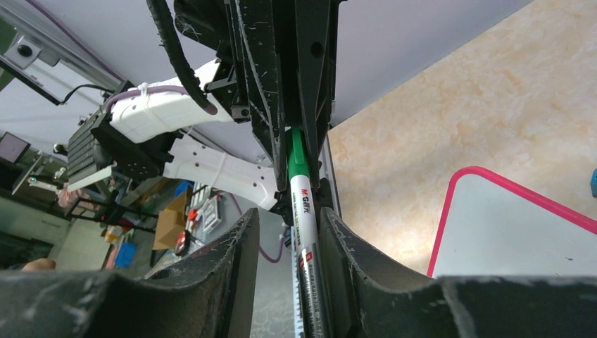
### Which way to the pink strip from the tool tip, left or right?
The pink strip? right.

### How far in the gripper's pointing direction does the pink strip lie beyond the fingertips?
1.8 cm along the approach axis.

